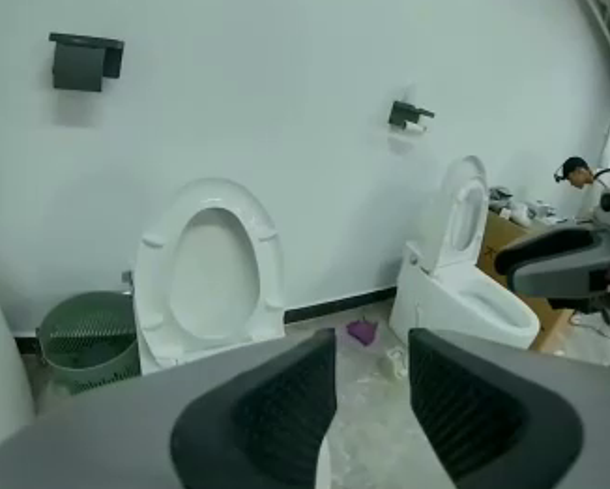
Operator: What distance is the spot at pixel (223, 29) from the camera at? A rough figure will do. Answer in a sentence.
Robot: Measured from the camera, the spot at pixel (223, 29) is 719 mm away.
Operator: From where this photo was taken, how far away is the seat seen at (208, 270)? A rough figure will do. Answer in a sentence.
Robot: The seat seen at (208, 270) sits 731 mm from the camera.
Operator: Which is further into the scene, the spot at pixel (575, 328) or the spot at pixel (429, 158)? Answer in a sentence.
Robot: Of the spot at pixel (575, 328) and the spot at pixel (429, 158), the one sitting further away is the spot at pixel (575, 328).
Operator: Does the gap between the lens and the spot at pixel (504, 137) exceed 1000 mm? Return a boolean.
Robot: true
